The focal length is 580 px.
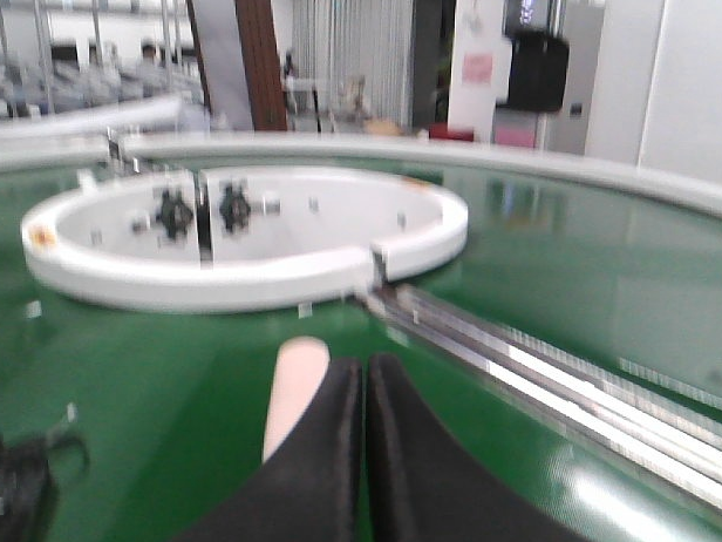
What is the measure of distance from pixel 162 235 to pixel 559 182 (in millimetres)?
870

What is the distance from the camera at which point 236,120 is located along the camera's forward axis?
7.094 ft

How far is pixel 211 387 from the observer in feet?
1.586

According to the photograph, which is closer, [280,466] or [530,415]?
[280,466]

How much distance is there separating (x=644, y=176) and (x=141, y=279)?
3.446 ft

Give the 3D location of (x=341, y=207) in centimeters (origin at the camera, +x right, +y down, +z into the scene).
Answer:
(-3.7, -12.6, 112.9)

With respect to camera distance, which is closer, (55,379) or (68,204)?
(55,379)

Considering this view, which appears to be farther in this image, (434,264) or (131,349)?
(434,264)

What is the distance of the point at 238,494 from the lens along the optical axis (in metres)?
0.100

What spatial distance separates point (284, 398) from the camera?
0.371m

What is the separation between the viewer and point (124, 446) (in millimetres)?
411

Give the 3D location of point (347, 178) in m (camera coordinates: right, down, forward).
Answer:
(-0.026, -0.180, 1.124)

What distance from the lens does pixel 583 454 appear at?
1.377 feet

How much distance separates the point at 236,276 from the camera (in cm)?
61.6

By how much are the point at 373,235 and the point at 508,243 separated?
300mm

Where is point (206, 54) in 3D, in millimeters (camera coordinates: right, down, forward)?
(-592, -834, 2210)

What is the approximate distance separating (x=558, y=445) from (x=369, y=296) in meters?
0.297

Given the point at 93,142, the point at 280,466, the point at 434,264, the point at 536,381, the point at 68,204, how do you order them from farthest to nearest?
1. the point at 93,142
2. the point at 68,204
3. the point at 434,264
4. the point at 536,381
5. the point at 280,466

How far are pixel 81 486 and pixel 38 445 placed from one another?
0.197ft

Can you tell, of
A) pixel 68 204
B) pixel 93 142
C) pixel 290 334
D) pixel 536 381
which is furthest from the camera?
pixel 93 142

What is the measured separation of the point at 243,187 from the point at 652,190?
2.717 ft

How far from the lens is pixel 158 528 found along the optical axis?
348 mm

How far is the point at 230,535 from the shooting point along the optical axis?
3.56 inches
